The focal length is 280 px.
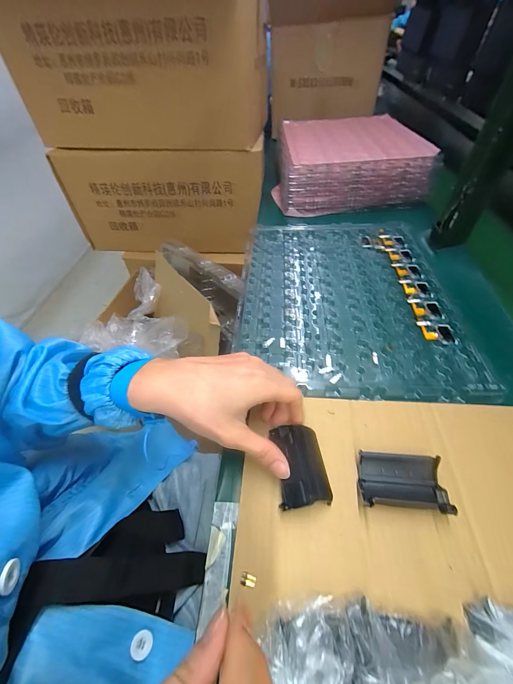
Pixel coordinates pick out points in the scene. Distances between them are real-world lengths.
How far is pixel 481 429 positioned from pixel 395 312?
0.574 ft

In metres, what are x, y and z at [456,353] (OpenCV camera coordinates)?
(0.247, 0.014, 0.349)

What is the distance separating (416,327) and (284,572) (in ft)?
1.059

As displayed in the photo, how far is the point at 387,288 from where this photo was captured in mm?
439

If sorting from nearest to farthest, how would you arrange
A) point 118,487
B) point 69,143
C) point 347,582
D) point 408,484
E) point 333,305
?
point 347,582 → point 408,484 → point 118,487 → point 333,305 → point 69,143

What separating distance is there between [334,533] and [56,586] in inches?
9.77

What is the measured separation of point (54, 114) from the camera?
2.161ft

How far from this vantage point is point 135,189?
0.744m

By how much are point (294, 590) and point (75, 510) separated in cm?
24.2

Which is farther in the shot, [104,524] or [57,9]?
[57,9]

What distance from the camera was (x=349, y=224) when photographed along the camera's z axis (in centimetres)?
54.6

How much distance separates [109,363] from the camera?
0.256 meters

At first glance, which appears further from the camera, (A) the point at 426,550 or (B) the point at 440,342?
(B) the point at 440,342

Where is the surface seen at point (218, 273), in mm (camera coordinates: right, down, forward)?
(-87, -155, 643)

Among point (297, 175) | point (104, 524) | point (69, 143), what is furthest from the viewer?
point (69, 143)

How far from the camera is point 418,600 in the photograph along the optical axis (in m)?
0.207

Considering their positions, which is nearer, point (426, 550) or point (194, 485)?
point (426, 550)

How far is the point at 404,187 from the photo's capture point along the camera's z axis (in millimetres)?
588

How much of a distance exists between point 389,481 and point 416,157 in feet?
2.015

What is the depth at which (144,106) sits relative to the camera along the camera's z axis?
0.625 meters

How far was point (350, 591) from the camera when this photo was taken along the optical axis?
21.3 cm

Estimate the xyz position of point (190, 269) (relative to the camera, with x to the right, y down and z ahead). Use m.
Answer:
(-0.165, -0.182, 0.712)

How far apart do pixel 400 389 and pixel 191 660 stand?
283mm
